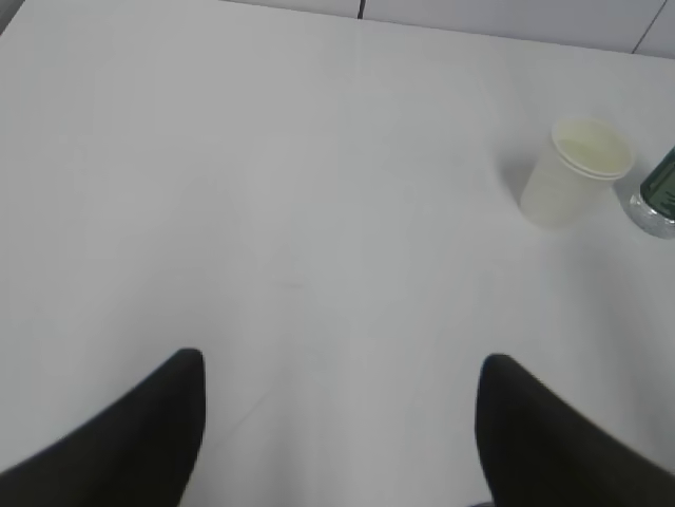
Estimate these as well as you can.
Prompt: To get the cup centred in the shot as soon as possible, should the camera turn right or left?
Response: right

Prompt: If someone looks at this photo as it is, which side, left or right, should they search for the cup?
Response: right

